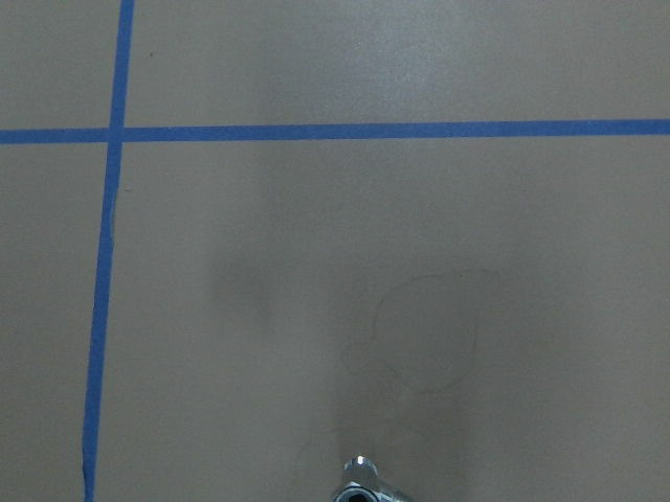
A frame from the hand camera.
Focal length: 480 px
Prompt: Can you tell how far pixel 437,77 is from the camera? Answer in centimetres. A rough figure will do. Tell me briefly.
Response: Along the camera's viewing axis, pixel 437,77 is 31 centimetres out.

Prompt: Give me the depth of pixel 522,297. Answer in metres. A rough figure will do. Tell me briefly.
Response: In camera coordinates, pixel 522,297 has a depth of 0.29 metres.

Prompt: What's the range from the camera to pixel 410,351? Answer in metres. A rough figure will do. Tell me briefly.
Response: Seen from the camera, pixel 410,351 lies at a depth of 0.29 metres.

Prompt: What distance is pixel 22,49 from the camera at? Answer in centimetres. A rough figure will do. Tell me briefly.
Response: Along the camera's viewing axis, pixel 22,49 is 34 centimetres out.

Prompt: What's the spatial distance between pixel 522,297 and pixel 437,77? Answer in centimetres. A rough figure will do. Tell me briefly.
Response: distance from pixel 522,297 to pixel 437,77 is roughly 15 centimetres

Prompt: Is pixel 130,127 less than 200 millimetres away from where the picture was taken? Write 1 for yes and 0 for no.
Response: 0

